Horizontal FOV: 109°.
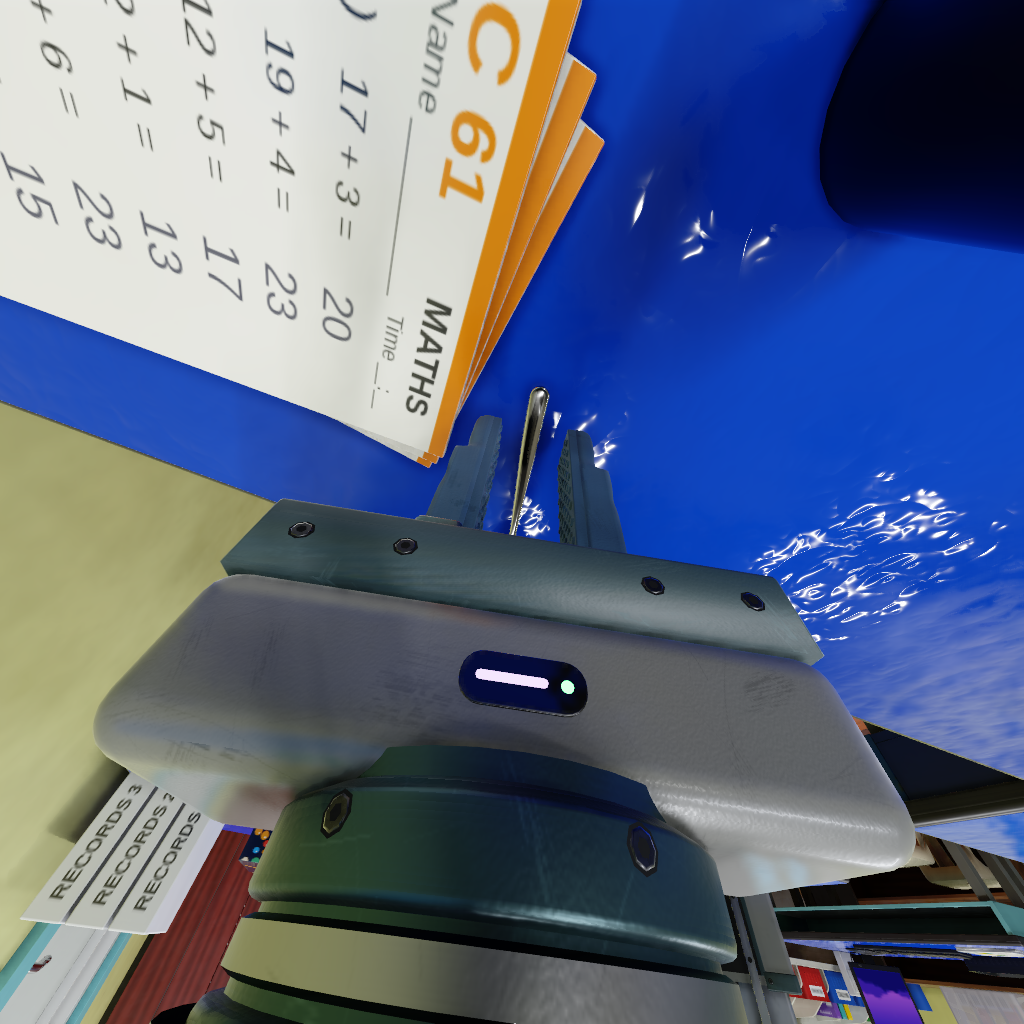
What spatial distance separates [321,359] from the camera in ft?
0.510

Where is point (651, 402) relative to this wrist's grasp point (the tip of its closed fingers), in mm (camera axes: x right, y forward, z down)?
(58, 12, -22)

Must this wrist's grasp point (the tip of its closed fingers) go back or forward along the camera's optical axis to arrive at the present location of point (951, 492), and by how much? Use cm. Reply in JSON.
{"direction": "forward", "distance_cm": 2.8}

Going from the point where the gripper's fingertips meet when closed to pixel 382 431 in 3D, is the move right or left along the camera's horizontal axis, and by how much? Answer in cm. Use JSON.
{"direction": "left", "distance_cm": 7.1}

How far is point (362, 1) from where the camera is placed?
0.312ft

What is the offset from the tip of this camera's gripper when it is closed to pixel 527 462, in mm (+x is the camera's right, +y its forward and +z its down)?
(0, 32, 4)

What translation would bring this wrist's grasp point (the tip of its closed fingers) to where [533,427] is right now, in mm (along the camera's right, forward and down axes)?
(2, 22, -12)

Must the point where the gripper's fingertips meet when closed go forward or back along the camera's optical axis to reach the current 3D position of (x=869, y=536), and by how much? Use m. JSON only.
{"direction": "forward", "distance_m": 0.050}

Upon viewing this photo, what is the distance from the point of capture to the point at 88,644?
54.3cm

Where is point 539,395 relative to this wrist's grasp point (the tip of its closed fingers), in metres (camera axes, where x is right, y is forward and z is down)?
(0.005, 0.012, -0.025)

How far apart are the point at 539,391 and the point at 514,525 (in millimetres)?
77

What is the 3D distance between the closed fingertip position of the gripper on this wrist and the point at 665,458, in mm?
78

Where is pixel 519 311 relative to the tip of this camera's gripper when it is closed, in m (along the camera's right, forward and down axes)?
(-0.005, -0.007, -0.054)

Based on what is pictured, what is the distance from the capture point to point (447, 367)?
0.502ft

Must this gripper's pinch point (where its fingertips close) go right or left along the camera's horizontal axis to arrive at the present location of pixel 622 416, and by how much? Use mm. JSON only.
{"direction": "right", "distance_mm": 46}

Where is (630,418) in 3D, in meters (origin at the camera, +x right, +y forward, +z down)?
(0.058, 0.179, -0.046)

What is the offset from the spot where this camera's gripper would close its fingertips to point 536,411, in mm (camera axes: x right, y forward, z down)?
(4, 17, -19)

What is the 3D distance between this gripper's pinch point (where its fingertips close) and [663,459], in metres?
0.078
